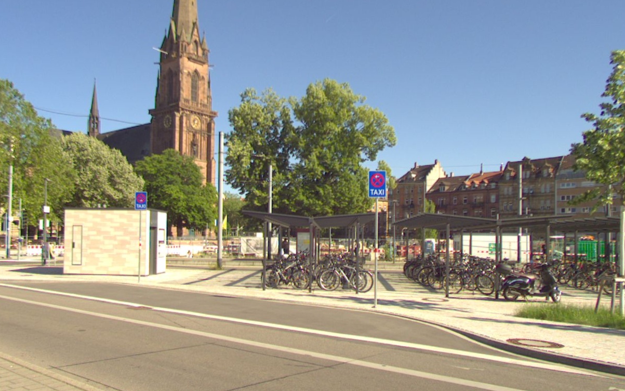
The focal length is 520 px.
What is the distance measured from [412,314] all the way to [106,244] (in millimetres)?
15092

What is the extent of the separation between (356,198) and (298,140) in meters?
9.24

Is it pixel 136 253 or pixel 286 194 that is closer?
pixel 136 253

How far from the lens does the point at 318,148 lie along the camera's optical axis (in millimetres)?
59664

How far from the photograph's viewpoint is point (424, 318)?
1063 centimetres

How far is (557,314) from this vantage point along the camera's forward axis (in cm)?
1181

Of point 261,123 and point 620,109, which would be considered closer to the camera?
point 620,109

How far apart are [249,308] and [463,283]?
26.3ft

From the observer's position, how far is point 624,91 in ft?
39.8

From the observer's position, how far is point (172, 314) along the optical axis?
1098 centimetres

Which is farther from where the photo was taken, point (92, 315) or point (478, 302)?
point (478, 302)

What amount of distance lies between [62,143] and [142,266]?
2261 inches

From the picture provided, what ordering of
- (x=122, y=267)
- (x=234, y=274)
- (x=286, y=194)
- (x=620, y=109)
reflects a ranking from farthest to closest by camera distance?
(x=286, y=194) > (x=234, y=274) > (x=122, y=267) > (x=620, y=109)

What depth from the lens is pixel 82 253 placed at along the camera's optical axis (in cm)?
2159

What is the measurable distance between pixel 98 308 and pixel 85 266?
35.7 ft

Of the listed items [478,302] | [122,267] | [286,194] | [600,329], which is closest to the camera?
[600,329]

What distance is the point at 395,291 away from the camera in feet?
58.9

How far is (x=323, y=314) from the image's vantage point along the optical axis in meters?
11.1

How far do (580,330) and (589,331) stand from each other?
14 cm

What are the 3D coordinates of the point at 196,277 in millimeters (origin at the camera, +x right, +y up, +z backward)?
(-5283, -3628, -23015)

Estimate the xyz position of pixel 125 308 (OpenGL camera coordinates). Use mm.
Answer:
(-4486, -2635, -12033)

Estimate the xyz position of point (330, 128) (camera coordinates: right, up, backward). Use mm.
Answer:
(1869, 7072, -57634)

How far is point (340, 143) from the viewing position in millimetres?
61124
